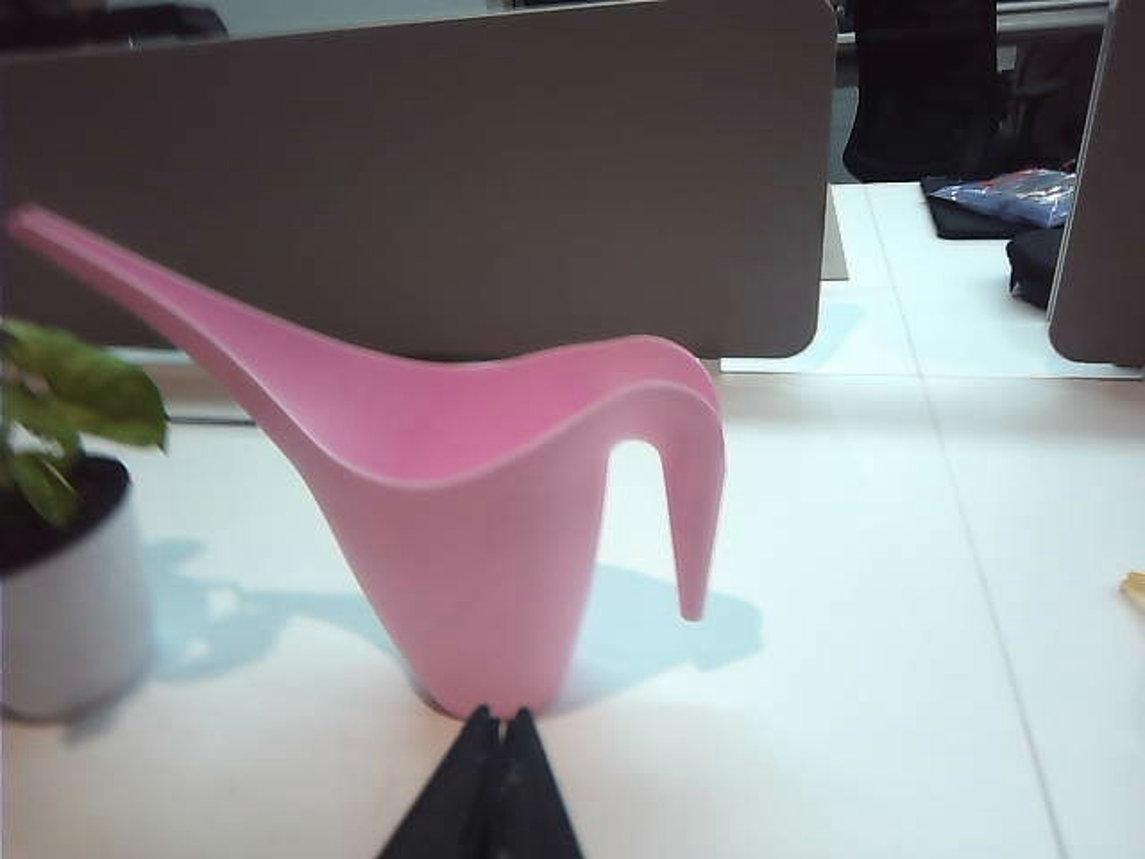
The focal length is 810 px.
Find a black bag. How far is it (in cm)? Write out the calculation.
Location: (1031, 251)
Endpoints: (1021, 300), (1037, 230)
Apparent span = √((1037 − 1021)² + (300 − 230)²) = 72 px
Physical span ≈ 8.3 cm
Depth = focal length × physical span ÷ apparent span = 810 × 8.3 ÷ 72 = 93.4 cm
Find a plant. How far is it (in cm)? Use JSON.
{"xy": [65, 389], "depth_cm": 40.1}
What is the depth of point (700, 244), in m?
0.754
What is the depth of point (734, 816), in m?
0.411
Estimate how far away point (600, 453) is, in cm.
38.2
